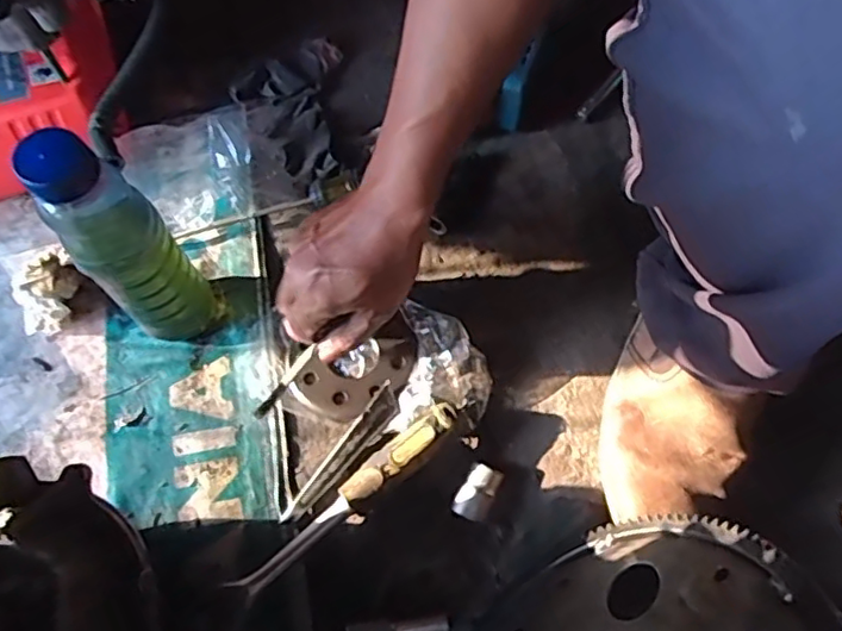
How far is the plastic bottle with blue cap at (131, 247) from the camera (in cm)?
49.0
